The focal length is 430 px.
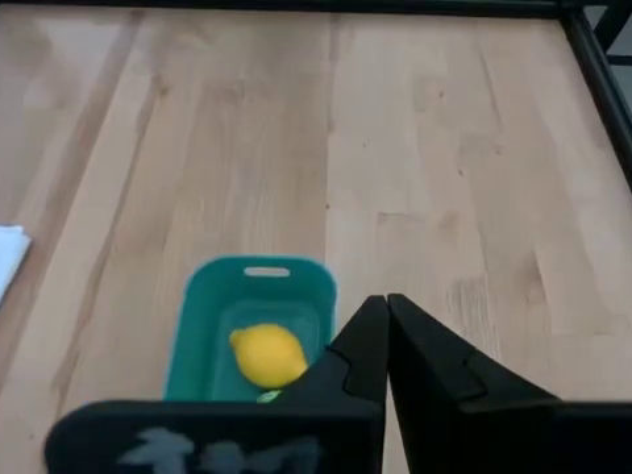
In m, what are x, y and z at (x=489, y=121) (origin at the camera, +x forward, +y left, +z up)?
(0.448, -0.186, 0.124)

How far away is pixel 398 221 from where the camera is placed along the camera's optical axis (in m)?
0.39

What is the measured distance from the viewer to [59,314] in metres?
0.35

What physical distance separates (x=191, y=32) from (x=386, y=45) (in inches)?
9.36

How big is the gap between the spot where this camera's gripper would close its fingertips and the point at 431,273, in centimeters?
26.7

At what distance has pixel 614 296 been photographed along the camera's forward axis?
34.5 cm

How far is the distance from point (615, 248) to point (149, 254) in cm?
41.4

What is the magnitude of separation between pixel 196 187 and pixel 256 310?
0.458ft

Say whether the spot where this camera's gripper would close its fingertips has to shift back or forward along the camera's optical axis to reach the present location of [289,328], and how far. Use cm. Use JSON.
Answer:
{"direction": "forward", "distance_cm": 23.1}

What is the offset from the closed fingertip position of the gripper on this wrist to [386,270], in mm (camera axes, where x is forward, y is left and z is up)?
(256, -43, -10)

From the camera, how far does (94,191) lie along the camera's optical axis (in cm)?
41.3

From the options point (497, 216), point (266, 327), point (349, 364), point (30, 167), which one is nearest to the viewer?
point (349, 364)

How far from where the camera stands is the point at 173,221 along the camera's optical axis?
1.294 ft

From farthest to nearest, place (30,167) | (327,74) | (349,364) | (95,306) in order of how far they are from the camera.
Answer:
(327,74)
(30,167)
(95,306)
(349,364)

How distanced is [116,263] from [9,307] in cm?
8.5

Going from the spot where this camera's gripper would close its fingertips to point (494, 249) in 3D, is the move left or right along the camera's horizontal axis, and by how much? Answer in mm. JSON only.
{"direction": "right", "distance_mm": 142}

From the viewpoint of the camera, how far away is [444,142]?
17.09 inches

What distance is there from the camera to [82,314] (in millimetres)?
353

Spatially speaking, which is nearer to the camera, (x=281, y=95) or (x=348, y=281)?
(x=348, y=281)

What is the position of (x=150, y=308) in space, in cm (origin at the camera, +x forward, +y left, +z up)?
(35.3, 13.3, -5.8)

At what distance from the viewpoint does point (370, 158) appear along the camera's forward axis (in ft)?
1.40

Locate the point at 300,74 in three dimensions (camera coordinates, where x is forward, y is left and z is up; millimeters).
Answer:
(489, 17, 185)

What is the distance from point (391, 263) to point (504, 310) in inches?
3.96

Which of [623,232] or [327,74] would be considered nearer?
[623,232]

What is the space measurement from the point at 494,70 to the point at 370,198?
24.0 centimetres

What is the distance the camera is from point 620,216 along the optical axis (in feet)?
1.26

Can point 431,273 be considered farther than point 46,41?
No
